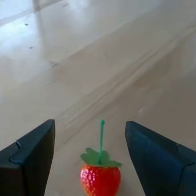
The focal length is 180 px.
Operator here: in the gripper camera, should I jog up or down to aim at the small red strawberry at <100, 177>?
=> down
